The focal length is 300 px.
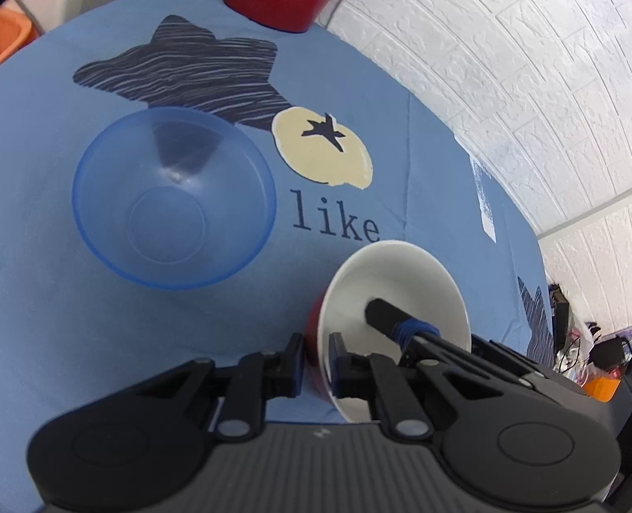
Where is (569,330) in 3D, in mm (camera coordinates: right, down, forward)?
(739, 212, 638)

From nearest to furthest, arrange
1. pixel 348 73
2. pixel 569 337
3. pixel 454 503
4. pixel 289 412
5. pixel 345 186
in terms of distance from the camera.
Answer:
1. pixel 454 503
2. pixel 289 412
3. pixel 345 186
4. pixel 348 73
5. pixel 569 337

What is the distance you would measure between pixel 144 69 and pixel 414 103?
395mm

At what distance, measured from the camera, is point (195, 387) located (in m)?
0.074

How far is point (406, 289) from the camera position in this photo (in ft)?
0.624

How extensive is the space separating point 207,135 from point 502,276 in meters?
0.405

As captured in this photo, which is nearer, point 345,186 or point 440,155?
point 345,186

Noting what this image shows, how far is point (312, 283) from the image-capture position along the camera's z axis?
201 millimetres

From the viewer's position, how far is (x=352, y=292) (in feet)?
0.614

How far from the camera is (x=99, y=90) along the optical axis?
159 millimetres

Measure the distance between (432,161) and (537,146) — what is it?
282 mm

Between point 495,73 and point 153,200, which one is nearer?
point 153,200

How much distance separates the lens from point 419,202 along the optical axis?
314mm

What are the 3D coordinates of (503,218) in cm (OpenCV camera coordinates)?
(33.6, -7.1, 46.9)

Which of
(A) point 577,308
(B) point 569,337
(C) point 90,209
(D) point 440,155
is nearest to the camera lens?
(C) point 90,209

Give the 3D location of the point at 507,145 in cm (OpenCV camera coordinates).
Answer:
(35.9, -21.3, 46.3)

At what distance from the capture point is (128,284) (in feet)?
0.453

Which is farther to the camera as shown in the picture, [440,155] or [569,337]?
[569,337]

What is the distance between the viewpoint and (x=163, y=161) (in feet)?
0.530

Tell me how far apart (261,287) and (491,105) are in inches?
19.59

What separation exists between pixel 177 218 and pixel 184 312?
0.056 m

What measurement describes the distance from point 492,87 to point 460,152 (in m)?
0.134

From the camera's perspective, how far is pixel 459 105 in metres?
0.439
